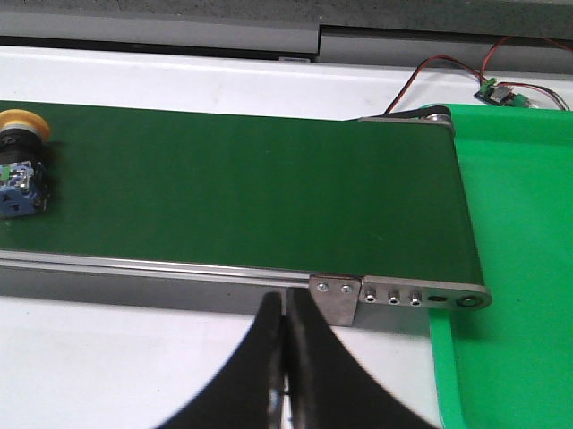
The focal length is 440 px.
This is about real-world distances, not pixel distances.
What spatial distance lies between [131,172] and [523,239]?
0.33 meters

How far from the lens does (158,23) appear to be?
53.2 cm

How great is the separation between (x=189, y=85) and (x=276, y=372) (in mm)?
484

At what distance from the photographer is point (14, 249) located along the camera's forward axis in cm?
29.1

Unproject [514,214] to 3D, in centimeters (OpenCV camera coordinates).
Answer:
(20.4, 1.0, 39.3)

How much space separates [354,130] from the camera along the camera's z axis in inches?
14.41

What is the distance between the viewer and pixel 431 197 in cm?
32.1

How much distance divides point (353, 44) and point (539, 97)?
21.8 cm

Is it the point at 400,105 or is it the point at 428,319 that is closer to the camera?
the point at 428,319

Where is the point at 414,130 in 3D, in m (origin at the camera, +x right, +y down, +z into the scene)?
(0.109, -0.061, 0.366)

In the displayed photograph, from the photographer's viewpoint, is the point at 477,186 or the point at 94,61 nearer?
the point at 477,186

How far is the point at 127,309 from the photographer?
0.34 metres

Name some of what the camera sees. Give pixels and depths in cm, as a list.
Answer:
- small circuit board (498, 88): 49.4 cm
- green tray (516, 267): 35.9 cm

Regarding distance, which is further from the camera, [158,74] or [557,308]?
[158,74]

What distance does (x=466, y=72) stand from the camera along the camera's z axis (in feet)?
1.74

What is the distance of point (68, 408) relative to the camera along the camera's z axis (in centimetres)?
29.4

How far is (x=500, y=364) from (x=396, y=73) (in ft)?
1.14

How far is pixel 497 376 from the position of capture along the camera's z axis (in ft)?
1.00
